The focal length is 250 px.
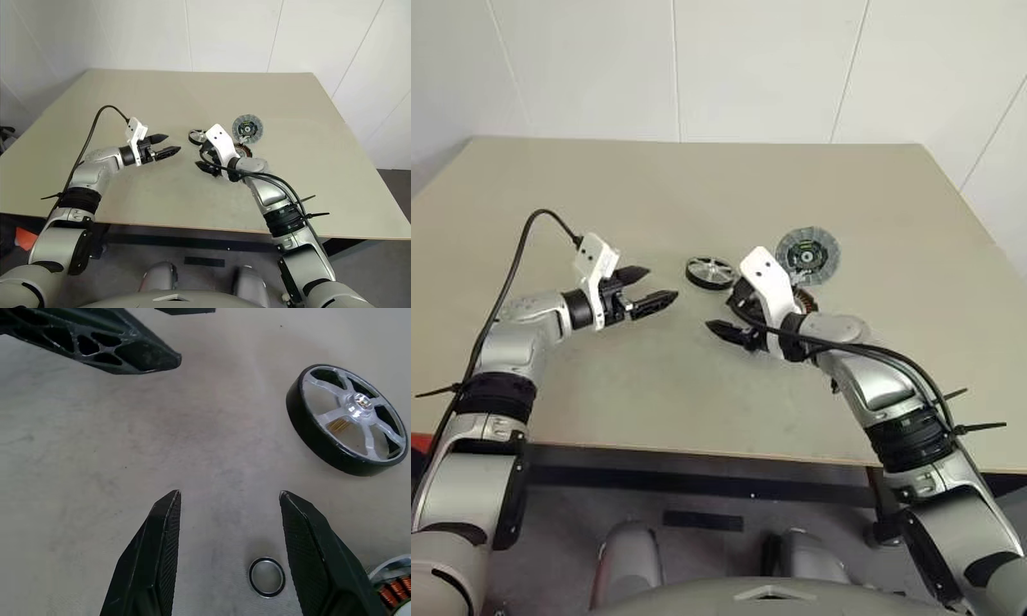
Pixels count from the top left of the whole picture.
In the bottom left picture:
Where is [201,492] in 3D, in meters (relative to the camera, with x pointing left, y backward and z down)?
(0.001, -0.147, 0.018)

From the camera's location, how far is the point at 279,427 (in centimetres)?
17.7

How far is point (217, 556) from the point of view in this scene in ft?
0.415

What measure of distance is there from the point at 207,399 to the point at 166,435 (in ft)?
0.149

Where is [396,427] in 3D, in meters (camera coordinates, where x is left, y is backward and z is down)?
(-0.131, -0.169, -0.023)

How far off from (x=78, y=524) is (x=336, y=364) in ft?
0.758

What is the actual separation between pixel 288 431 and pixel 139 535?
13.5 cm

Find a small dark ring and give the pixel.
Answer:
[266, 577]

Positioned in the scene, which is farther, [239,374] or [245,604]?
[239,374]

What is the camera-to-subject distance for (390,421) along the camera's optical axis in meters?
0.173

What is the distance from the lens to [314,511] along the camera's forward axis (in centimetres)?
8.1

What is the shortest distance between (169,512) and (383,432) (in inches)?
6.35

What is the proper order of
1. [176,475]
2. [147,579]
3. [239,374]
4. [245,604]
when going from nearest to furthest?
[147,579] → [245,604] → [176,475] → [239,374]

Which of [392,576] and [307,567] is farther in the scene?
[392,576]

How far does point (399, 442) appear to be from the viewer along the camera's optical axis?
0.528ft

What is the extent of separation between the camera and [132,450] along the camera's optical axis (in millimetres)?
159

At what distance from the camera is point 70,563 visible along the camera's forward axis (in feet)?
0.392

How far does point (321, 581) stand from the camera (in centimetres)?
6.5
